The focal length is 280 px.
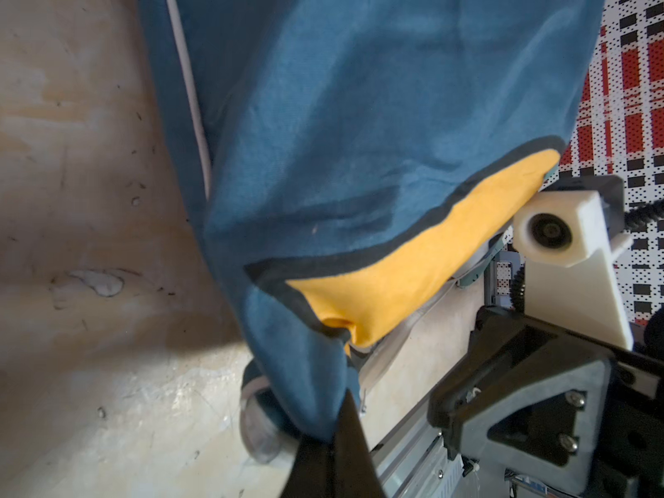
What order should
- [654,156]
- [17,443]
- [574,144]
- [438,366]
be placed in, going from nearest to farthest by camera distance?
[17,443]
[438,366]
[654,156]
[574,144]

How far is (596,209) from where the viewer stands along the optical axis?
13.4 centimetres

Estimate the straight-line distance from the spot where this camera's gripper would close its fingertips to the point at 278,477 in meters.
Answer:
0.12

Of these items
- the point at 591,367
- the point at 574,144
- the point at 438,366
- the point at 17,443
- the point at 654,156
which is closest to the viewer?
the point at 17,443

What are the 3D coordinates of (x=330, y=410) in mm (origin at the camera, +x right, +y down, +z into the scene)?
(-1, 39, 73)

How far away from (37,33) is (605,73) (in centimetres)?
81.4

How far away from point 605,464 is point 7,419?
0.24 m

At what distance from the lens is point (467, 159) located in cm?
9.7

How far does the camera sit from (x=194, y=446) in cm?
13.5

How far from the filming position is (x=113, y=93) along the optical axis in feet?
0.35

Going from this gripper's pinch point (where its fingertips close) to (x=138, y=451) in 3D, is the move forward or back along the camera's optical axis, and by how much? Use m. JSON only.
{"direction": "forward", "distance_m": 0.020}

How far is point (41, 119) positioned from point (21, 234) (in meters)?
0.04

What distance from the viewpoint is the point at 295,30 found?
63 mm

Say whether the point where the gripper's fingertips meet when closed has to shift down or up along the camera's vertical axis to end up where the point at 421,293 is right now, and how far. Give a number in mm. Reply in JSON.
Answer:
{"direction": "up", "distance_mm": 34}

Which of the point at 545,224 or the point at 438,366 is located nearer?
the point at 545,224

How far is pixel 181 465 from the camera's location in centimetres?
13.1

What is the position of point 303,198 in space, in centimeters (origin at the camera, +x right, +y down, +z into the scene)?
(-0.8, -1.3, 7.4)

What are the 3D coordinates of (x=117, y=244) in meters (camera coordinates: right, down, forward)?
(-0.086, -0.002, 0.109)

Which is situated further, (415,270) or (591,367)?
(591,367)

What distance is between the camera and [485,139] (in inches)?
3.94

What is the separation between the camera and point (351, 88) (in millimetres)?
74

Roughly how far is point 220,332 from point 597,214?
193mm

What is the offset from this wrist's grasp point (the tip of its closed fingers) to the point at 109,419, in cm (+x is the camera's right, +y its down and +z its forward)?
(-8.6, 1.3, 1.3)

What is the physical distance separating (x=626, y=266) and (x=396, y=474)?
1.911ft

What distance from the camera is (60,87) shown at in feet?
0.32

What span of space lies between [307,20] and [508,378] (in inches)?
6.24
